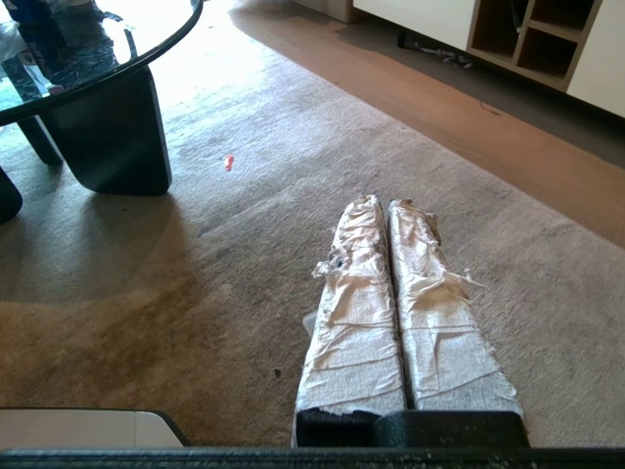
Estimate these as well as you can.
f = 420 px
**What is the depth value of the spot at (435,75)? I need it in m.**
Roughly 1.531 m.

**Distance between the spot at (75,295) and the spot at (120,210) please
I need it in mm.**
Roughly 259 mm in a straight line.

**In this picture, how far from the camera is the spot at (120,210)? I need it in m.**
Close to 1.096 m.

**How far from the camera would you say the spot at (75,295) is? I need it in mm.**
The depth is 921 mm.

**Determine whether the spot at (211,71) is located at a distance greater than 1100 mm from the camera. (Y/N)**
Y.

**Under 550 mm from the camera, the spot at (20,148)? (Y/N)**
N.

